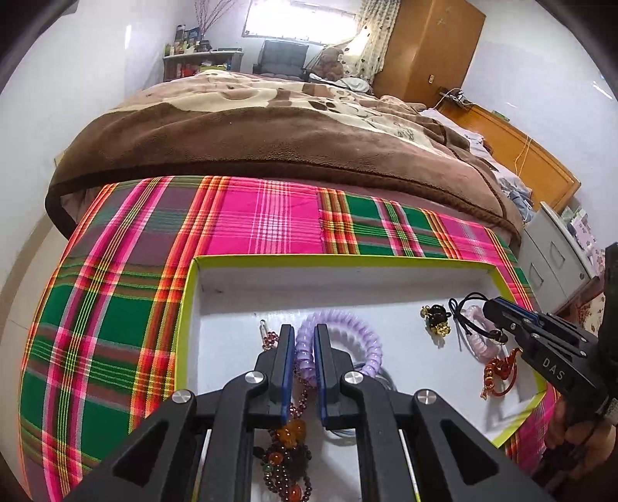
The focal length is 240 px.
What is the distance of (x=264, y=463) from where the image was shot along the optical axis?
7.7 cm

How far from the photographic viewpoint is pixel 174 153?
0.41 metres

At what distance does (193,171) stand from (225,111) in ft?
0.65

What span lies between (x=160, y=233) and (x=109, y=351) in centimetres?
10.6

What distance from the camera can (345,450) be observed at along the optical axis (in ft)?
0.34

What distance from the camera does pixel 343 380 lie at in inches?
2.89

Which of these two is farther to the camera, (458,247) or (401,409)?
(458,247)

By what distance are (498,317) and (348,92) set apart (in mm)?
1330

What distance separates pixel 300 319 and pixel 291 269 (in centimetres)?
3.3

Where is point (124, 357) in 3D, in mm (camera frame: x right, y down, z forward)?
(-111, 54, 107)

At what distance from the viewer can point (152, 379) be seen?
10.6cm

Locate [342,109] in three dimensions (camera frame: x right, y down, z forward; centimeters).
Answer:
(13.8, -61.8, 75.9)

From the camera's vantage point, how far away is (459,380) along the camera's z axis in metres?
0.14

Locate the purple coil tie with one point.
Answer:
(340,336)

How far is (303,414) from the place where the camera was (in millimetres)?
113

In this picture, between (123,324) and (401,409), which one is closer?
(401,409)

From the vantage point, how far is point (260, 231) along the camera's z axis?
19.6 cm

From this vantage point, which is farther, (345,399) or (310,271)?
(310,271)
